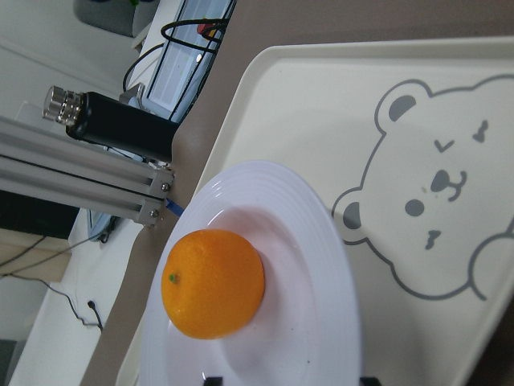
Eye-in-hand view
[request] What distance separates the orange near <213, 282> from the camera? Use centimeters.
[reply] Around 19.8 cm.
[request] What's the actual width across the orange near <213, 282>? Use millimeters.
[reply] Around 59 mm.
